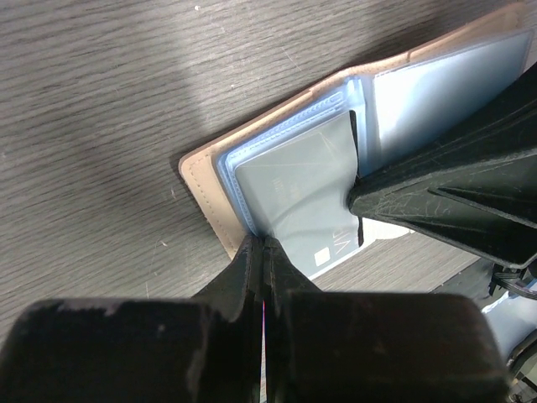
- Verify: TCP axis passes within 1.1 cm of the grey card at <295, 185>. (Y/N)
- N
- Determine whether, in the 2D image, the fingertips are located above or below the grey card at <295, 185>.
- below
